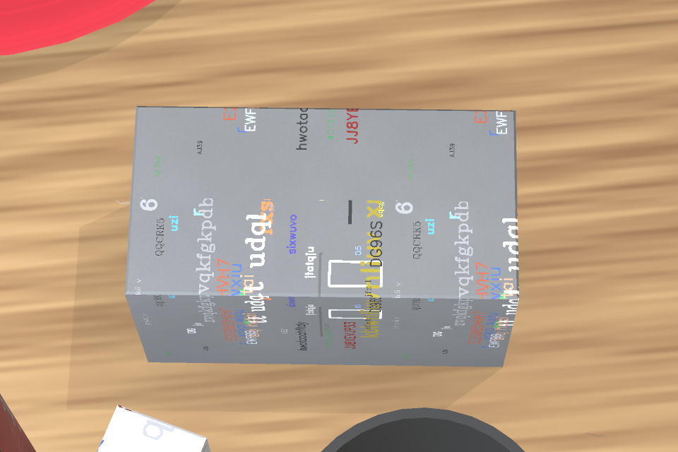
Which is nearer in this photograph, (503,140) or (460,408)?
(503,140)

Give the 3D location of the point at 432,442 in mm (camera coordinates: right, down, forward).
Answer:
(28, 65, 572)

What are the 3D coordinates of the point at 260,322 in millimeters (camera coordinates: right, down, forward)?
(-25, 31, 614)

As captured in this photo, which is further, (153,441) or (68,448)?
(68,448)

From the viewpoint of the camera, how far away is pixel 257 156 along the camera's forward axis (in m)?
0.61

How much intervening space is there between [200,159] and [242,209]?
0.02 m

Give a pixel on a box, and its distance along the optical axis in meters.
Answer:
(323, 236), 0.596 meters

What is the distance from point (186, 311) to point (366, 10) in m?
0.16

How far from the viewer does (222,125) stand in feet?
2.00

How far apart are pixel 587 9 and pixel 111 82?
17.7 centimetres

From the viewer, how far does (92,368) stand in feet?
2.16

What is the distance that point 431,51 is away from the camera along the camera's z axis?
70.0 cm

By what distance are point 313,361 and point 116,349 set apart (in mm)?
68

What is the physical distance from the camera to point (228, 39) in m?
0.70

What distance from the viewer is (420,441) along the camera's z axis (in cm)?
57.2

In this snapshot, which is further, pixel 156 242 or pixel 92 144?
pixel 92 144

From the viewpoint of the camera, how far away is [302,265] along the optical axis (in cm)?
59.3

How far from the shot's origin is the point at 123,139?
68.9 cm
